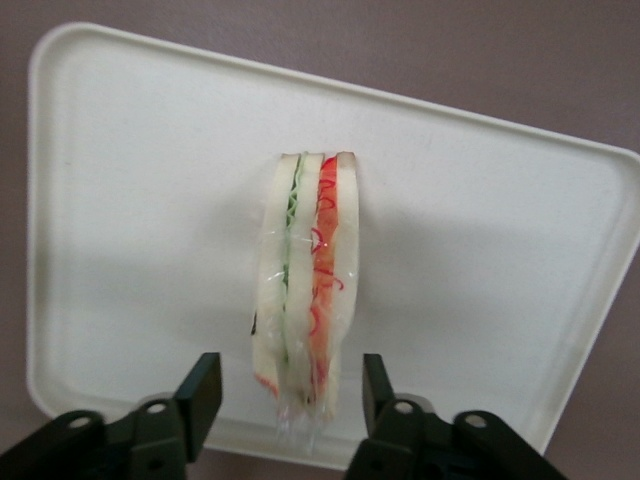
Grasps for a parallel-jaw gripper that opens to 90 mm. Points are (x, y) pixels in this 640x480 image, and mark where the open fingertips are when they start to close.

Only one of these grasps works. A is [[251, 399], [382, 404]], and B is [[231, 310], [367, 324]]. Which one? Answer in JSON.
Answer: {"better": "B", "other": "off_balance"}

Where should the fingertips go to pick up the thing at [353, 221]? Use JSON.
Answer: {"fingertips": [[237, 277], [372, 291]]}

